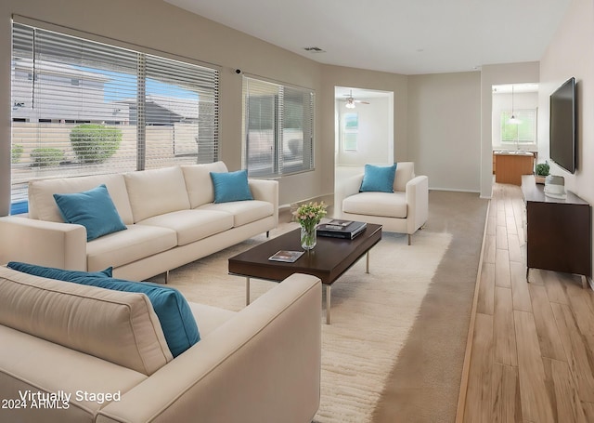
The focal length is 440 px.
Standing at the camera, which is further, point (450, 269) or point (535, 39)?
point (535, 39)

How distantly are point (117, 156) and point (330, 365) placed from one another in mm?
3258

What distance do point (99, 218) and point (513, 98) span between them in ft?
43.5

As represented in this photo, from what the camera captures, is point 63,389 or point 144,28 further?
point 144,28

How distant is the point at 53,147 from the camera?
3.86 metres

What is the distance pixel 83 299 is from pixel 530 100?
1451 cm

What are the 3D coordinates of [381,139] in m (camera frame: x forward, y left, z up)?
(14.57, -2.80, 2.36)

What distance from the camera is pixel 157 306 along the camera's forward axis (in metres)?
1.19

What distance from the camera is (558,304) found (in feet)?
10.5

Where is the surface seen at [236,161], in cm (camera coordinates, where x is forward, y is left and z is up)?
(625, 86, 71)

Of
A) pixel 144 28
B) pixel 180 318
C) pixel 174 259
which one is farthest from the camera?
pixel 144 28

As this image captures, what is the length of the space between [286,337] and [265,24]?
203 inches

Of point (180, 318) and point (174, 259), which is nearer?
point (180, 318)

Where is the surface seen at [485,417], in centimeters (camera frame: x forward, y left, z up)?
(191, -82, -89)

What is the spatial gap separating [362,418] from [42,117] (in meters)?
3.49

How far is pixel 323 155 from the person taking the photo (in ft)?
29.0

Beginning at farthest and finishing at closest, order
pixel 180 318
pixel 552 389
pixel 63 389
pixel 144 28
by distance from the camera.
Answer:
1. pixel 144 28
2. pixel 552 389
3. pixel 180 318
4. pixel 63 389

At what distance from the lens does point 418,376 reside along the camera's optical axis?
2.24 meters

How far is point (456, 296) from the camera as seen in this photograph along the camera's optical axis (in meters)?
3.39

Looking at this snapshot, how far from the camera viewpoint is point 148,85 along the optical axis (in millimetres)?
4762

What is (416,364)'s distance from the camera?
236 cm

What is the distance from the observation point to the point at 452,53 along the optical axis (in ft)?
24.9

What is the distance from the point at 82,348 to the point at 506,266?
4.01 m
